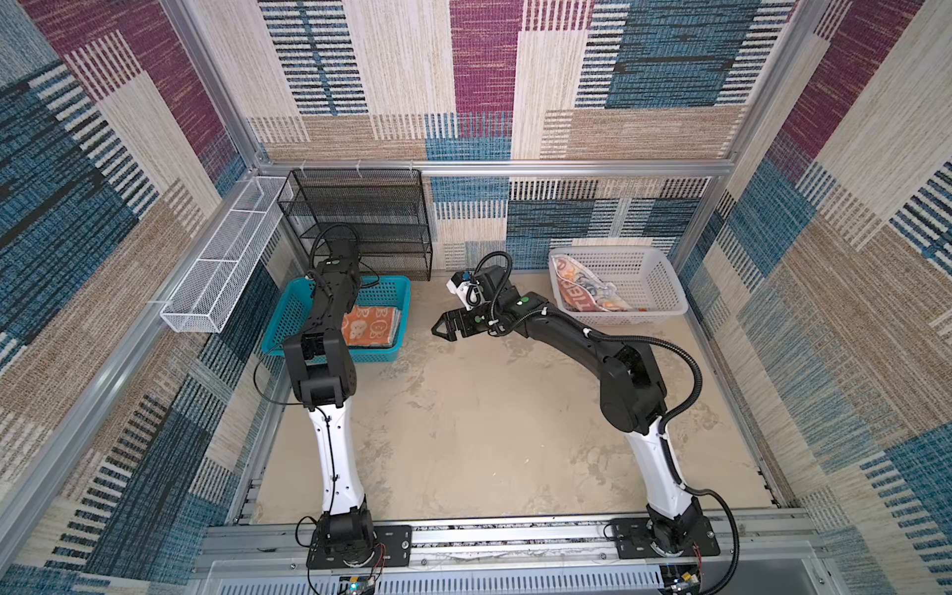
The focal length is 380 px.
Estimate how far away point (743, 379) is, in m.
0.957
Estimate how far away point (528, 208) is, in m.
1.091
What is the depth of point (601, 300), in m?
1.112
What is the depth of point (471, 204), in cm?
107.6
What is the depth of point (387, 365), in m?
1.017
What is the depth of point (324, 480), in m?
0.646
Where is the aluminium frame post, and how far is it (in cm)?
(683, 258), 120.3 cm
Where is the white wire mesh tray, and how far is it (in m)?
(240, 238), 0.830 m
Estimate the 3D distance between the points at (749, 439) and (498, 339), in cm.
67.2
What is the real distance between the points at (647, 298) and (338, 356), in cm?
91.3
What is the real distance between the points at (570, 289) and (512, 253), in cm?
22.6
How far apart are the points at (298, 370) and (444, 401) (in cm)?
40.7
